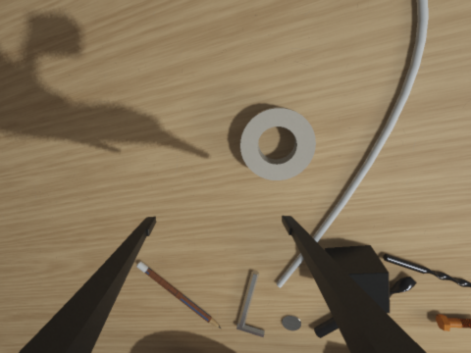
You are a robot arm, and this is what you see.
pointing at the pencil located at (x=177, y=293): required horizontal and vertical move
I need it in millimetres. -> 47 to the left, then 147 down
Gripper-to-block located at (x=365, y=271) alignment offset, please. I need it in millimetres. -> 121 to the right, then 66 down
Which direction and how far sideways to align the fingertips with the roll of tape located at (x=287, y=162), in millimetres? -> 58 to the right
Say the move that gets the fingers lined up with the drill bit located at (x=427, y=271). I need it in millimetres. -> 190 to the right, then 80 down
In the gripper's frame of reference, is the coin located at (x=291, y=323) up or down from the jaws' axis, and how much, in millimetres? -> 168 down
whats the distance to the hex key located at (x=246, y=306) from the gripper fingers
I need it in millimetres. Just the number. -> 179
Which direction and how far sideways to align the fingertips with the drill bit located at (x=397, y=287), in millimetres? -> 169 to the right
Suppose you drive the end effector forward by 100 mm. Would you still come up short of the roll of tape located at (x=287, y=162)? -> No.
